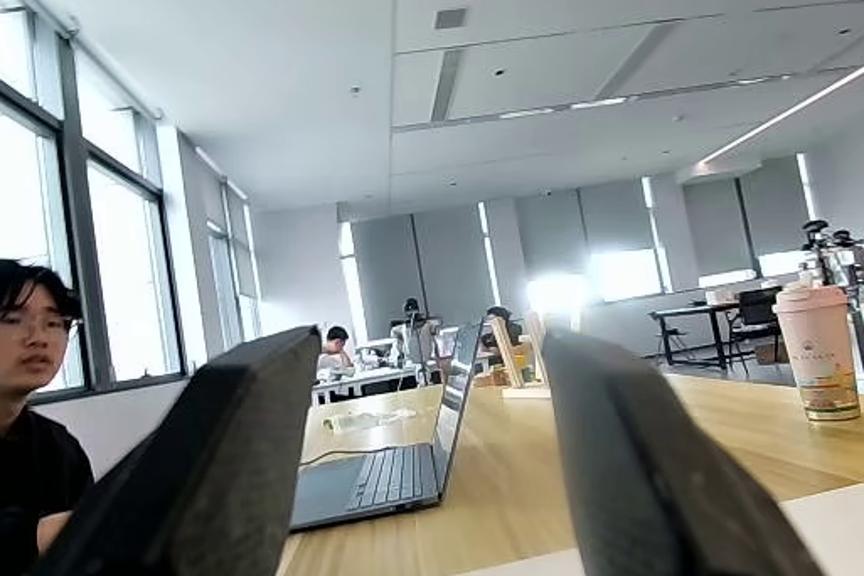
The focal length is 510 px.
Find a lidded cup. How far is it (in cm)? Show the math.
Location: (822, 351)
Edge pixels: (808, 284), (827, 421)
Apparent span = √((827 − 808)² + (421 − 284)²) = 138 px
True span ≈ 16.1 cm
Distance from the camera = focal length × true span ÷ apparent span = 510 × 16.1 ÷ 138 = 59.5 cm
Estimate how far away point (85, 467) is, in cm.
90.4
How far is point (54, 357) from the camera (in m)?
0.827
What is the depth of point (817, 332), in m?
0.588
